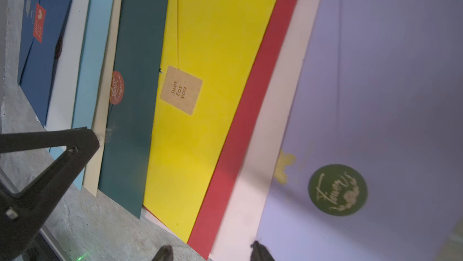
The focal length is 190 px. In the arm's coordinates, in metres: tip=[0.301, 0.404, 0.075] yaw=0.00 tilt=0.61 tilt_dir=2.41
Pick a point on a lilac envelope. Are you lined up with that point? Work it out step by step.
Lilac envelope: pixel (385, 98)
Going straight down, the gripper lands at: (246, 210)
Error right in the picture ≈ 0.078 m
Error up in the picture ≈ 0.075 m
Picture right, in the arm's axes = (cos(yaw), sin(yaw)) = (cos(0.00), sin(0.00)) = (1.000, 0.000)
Picture up, in the arm's axes = (-sin(yaw), cos(yaw)) = (0.000, 1.000)
Move = error right × picture right + error up × picture up = 0.078 × (1.000, 0.000) + 0.075 × (0.000, 1.000) = (0.078, 0.075) m
Target = tip + move = (0.301, 0.404) + (0.078, 0.075) = (0.379, 0.479) m
Distance to move = √(0.078² + 0.075²) = 0.108 m
Lined up (within 0.02 m)? 0.108 ≥ 0.02, so no
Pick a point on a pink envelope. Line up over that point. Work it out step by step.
Pink envelope: pixel (269, 142)
Going straight down, the gripper lands at: (246, 210)
Error right in the picture ≈ 0.017 m
Error up in the picture ≈ 0.050 m
Picture right, in the arm's axes = (cos(yaw), sin(yaw)) = (cos(0.00), sin(0.00)) = (1.000, 0.000)
Picture up, in the arm's axes = (-sin(yaw), cos(yaw)) = (0.000, 1.000)
Move = error right × picture right + error up × picture up = 0.017 × (1.000, 0.000) + 0.050 × (0.000, 1.000) = (0.017, 0.050) m
Target = tip + move = (0.301, 0.404) + (0.017, 0.050) = (0.318, 0.454) m
Distance to move = √(0.017² + 0.050²) = 0.053 m
Already lined up (within 0.02 m)? 0.053 ≥ 0.02, so no
